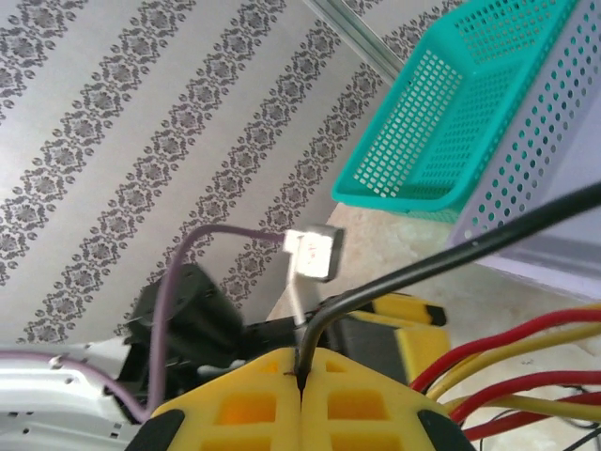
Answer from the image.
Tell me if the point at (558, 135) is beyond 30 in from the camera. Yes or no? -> No
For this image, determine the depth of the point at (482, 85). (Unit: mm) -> It's 579 mm away.
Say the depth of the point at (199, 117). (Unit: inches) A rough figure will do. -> Somewhere near 28 in.
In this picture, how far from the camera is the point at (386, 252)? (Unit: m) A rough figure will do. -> It's 0.56 m away.
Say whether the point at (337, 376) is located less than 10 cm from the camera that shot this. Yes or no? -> Yes
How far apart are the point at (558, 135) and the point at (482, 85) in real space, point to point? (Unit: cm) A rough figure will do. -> I'd say 24 cm.
